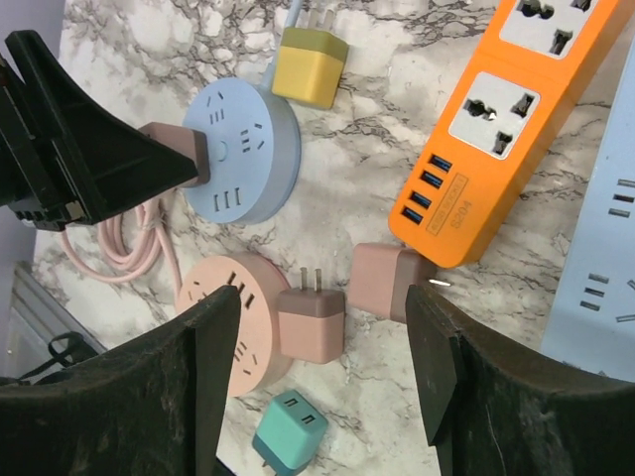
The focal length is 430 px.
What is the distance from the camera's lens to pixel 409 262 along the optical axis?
236 millimetres

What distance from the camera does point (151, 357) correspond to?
8.6 centimetres

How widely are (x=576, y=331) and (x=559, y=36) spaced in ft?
0.439

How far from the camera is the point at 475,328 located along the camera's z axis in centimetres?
9.9

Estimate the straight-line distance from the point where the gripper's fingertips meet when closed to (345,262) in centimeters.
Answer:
14.6

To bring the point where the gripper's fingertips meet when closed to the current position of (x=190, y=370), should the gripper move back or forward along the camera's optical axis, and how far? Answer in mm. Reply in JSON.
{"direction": "back", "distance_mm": 50}

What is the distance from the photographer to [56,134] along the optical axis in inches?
9.12

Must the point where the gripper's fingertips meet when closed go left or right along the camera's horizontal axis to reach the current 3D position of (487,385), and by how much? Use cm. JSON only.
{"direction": "right", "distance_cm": 2.7}

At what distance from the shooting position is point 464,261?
0.718ft

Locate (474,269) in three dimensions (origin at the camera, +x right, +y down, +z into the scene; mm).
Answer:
(90, 18, 240)

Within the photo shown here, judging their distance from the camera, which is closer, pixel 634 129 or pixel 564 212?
pixel 634 129

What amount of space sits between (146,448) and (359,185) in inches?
9.01

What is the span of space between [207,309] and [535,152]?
16.9 cm

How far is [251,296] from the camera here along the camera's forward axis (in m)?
0.310

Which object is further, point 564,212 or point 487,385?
point 564,212

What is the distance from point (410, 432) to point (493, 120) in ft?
0.635

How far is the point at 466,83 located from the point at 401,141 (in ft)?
0.205

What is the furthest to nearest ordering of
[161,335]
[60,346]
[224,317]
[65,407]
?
[60,346] > [224,317] > [161,335] > [65,407]

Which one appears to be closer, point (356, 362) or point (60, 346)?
point (356, 362)

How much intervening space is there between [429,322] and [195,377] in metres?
0.060

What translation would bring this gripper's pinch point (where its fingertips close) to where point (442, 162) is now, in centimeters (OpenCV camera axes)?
(6.3, -5.9, 7.3)

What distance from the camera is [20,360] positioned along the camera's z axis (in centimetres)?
64.9

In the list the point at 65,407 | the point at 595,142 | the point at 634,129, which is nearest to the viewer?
the point at 65,407

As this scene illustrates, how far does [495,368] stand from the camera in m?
0.075

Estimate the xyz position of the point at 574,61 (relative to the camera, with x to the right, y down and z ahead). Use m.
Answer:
(0.113, -0.077, 0.180)

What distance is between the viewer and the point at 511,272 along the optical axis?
22.8 cm

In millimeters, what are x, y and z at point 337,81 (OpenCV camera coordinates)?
(14, -105, 288)
